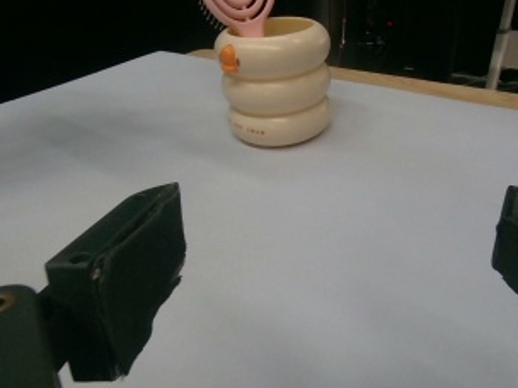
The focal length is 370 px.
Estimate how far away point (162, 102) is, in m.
0.46
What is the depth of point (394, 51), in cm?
200.0
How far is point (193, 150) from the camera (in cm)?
35.4
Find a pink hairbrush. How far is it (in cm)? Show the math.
Position in the image: (237, 0)
Opposite edges: (207, 8), (271, 8)
Apparent size = 271 - 207 = 64 px
Actual size ≈ 5.5 cm
Depth = focal length * actual size / apparent size = 370 * 5.5 / 64 = 31.8 cm
